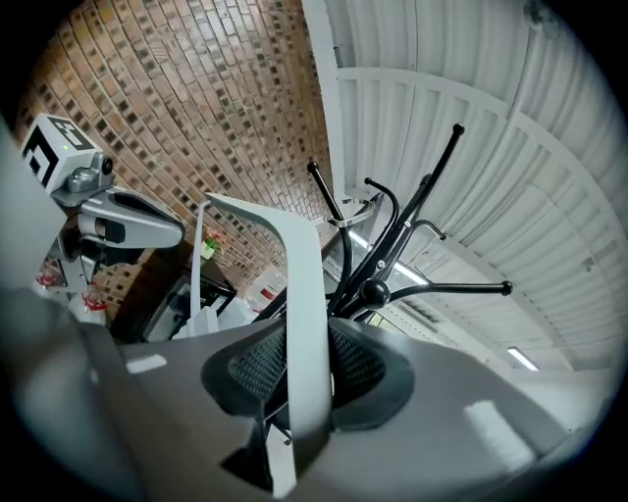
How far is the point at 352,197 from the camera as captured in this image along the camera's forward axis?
1959 millimetres

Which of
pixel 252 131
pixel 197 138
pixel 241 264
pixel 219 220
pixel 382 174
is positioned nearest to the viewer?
pixel 197 138

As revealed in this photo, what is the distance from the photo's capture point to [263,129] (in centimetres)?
75.4

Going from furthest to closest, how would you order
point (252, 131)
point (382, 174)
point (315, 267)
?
1. point (382, 174)
2. point (252, 131)
3. point (315, 267)

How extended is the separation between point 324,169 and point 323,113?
0.522 m

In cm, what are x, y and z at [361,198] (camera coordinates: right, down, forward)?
(69.4, -65.7, 191.2)

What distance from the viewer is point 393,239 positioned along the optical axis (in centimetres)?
22.5

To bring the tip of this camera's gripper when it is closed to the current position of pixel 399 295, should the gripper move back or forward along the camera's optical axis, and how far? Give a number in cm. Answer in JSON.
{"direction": "forward", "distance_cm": 7.7}

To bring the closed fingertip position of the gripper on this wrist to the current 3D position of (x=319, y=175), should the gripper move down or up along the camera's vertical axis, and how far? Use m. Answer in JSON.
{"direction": "up", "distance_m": 0.175}

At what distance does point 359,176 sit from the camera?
1790 millimetres

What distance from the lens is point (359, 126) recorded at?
1.242m

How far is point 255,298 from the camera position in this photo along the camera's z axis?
1.218m

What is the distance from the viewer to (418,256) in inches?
79.48

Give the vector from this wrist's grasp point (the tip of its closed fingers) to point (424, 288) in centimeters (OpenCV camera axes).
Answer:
(16.3, 0.5, 6.3)

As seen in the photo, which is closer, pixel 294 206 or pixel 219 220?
pixel 219 220

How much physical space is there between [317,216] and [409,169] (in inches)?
44.89

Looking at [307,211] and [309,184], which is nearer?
[309,184]

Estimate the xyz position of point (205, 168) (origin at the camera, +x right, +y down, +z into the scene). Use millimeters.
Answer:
(-572, -428, 653)

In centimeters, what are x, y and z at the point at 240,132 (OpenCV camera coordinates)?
(-39.6, -64.7, 67.5)

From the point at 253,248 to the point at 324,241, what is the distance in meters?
1.261

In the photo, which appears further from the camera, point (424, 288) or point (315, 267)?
point (424, 288)

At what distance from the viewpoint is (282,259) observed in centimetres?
171.7

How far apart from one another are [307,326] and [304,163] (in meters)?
1.308

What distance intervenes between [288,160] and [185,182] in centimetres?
72.4

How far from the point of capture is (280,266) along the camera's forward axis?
175.5 cm

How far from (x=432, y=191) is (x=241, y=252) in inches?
76.00

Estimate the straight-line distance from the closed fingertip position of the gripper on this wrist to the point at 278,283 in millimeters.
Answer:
1238
